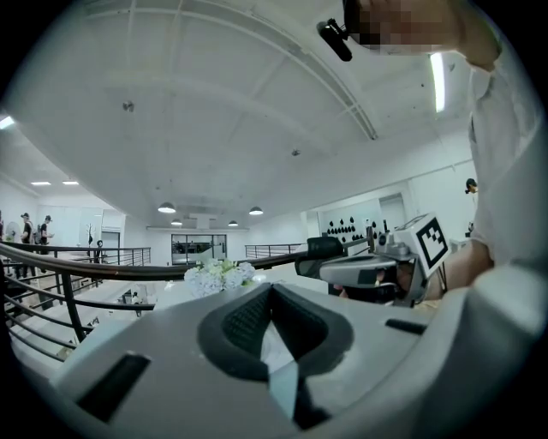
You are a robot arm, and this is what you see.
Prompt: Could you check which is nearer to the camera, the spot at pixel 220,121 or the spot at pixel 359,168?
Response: The spot at pixel 220,121.

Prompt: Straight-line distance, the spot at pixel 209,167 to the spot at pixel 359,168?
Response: 4.36 meters.

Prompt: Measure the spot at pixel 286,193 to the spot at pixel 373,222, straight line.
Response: 3.56 meters.

